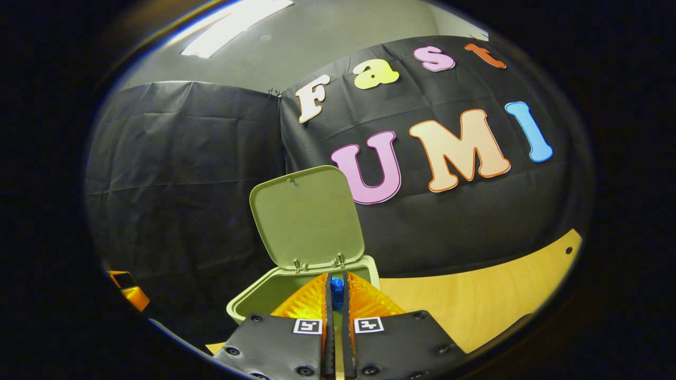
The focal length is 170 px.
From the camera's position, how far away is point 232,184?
34.05 inches

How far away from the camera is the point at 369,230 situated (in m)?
0.745

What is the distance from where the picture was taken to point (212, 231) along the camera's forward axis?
2.633 feet

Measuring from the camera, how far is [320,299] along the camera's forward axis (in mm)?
92

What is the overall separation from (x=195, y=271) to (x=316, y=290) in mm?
1125

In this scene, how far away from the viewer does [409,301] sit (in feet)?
1.408

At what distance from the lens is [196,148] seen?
2.448 feet

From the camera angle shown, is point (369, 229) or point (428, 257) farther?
point (369, 229)

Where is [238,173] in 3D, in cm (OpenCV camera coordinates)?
(-53.7, -21.9, 88.5)

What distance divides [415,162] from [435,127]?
0.190 meters

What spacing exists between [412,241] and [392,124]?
0.555m

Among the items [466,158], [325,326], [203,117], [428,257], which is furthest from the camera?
[203,117]

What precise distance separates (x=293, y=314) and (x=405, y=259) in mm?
701

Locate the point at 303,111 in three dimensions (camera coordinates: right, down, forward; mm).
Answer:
(-178, -674, 920)

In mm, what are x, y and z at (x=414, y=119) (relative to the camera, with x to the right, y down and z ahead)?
(336, -403, 569)

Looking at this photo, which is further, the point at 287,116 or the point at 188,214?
the point at 287,116

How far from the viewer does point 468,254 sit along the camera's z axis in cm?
50.1

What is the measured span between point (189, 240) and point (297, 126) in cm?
104.0

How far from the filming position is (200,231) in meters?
0.779

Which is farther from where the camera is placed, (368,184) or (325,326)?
(368,184)

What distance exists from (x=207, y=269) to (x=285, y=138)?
1.076 m

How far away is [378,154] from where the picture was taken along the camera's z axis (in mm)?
683

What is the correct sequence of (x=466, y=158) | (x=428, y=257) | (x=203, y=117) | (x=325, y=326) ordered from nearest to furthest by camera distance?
(x=325, y=326), (x=466, y=158), (x=428, y=257), (x=203, y=117)
